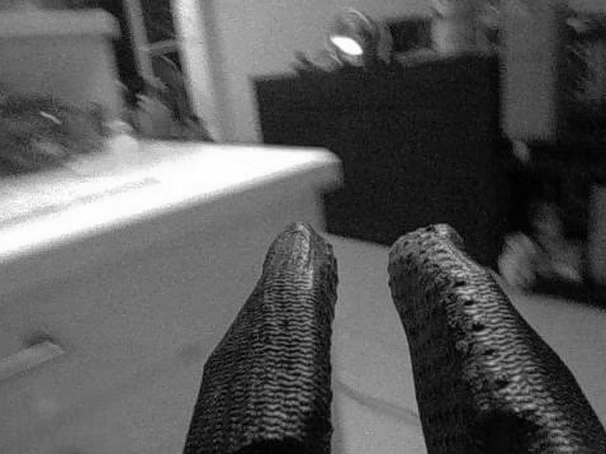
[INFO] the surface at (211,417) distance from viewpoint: 6.1 centimetres
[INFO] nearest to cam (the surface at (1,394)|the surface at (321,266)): The surface at (321,266)
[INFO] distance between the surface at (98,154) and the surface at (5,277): 50.4 centimetres
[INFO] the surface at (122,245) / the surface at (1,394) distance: 14.8 centimetres
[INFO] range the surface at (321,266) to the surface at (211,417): 2.7 centimetres
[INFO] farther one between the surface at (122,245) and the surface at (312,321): The surface at (122,245)
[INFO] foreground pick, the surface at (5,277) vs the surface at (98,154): The surface at (5,277)
